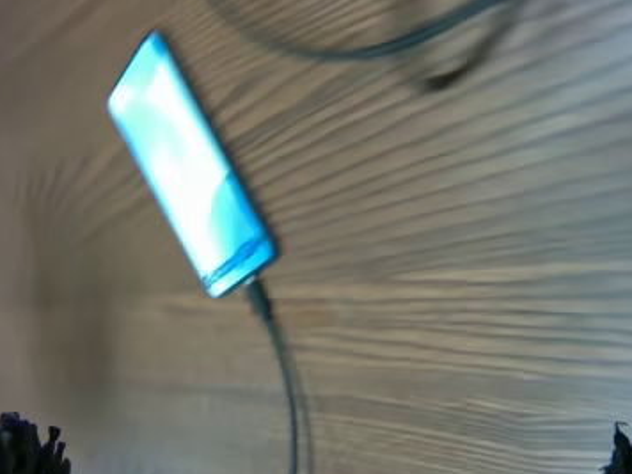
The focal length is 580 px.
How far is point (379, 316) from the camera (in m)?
0.310
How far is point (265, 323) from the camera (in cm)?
36.6
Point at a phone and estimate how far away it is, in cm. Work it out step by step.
Location: (153, 107)
Endpoints: (130, 61), (246, 279)
Size in the image = √((246 - 130)² + (279 - 61)²) = 247 px
Real size ≈ 15.6 cm
Distance = focal length · real size / size in the image = 580 · 15.6 / 247 = 36.6 cm
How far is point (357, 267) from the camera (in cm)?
31.0
